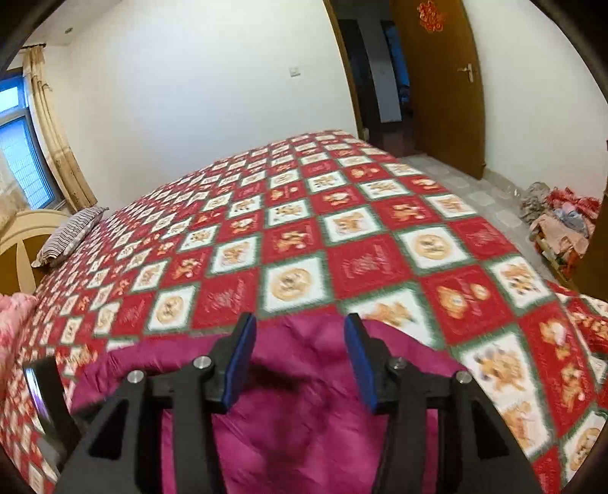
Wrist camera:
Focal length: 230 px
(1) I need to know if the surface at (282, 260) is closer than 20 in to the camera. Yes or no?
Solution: Yes.
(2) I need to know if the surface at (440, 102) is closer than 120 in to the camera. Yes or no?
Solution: Yes.
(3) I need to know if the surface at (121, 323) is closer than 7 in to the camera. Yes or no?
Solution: No.
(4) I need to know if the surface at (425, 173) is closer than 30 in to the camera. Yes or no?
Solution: No.
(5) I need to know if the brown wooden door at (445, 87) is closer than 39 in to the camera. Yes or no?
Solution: No.
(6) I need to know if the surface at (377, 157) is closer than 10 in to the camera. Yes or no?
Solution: No.
